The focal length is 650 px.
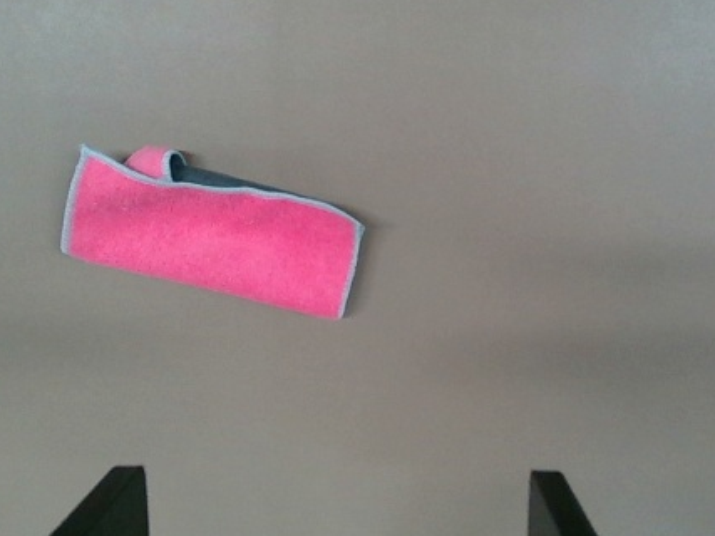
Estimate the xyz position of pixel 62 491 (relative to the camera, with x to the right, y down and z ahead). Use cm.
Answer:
(-27.3, 20.7, 61.7)

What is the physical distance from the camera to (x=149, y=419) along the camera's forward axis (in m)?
0.597

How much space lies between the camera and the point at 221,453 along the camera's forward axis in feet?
1.976

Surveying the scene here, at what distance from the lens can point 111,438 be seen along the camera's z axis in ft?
1.975

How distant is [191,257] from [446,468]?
29.6cm

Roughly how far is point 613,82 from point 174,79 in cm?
35.4

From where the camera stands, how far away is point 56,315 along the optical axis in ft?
1.889

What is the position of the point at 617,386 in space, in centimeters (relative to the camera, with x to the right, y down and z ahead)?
(23.2, 10.5, 57.1)

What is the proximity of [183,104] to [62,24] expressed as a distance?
0.111 m

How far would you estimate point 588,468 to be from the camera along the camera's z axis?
0.592 m

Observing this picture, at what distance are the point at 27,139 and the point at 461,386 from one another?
0.421 m

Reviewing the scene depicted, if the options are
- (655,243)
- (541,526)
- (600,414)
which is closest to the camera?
(541,526)

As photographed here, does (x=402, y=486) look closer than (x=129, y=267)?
No

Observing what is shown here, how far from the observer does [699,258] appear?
0.539 m

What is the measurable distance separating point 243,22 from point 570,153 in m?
0.283

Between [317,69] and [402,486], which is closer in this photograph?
[317,69]

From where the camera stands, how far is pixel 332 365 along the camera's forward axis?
1.893 ft

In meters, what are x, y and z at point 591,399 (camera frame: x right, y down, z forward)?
(0.211, 0.118, 0.575)

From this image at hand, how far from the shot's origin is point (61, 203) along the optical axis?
21.70 inches

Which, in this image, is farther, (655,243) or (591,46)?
(655,243)

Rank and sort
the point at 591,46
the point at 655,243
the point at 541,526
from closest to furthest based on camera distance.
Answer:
the point at 541,526
the point at 591,46
the point at 655,243

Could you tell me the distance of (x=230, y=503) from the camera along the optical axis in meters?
0.615

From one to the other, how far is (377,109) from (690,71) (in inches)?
10.03
